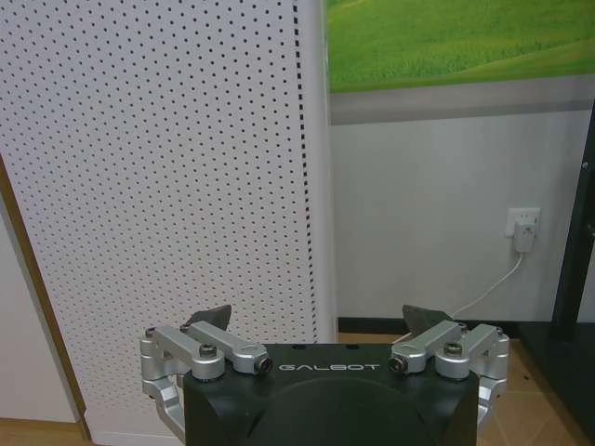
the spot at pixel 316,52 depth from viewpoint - 50.4 centimetres
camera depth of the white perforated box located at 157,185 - 58.8 centimetres
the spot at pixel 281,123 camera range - 52.6 centimetres
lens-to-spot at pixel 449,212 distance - 105.7 centimetres
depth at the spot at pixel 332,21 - 92.4 centimetres
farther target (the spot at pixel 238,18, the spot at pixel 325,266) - The spot at pixel 325,266
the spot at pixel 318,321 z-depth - 64.2 centimetres
